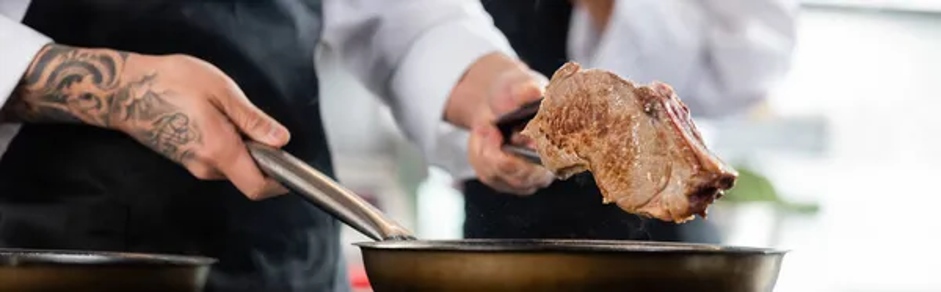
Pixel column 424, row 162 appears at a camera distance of 1.78 metres.
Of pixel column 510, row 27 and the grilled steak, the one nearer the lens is the grilled steak.
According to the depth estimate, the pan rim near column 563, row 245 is 1.12 metres from the camera.
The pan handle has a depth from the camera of 1.28 metres.
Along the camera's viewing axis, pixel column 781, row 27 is 1.82 metres out.
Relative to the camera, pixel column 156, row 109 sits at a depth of 1.47 metres.
